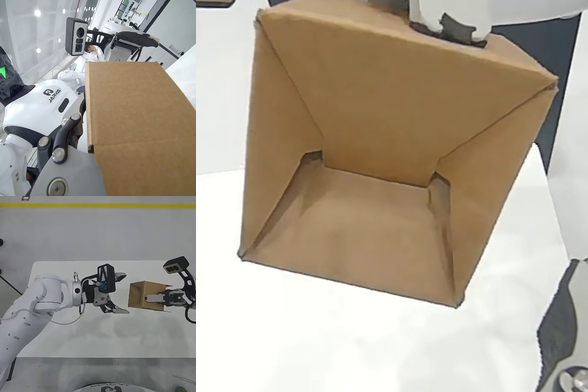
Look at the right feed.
The span of the carton at x=378, y=152 from edge to edge is 78 millimeters.
From the viewpoint of this photo, the carton at x=378, y=152 is 135 millimeters away.
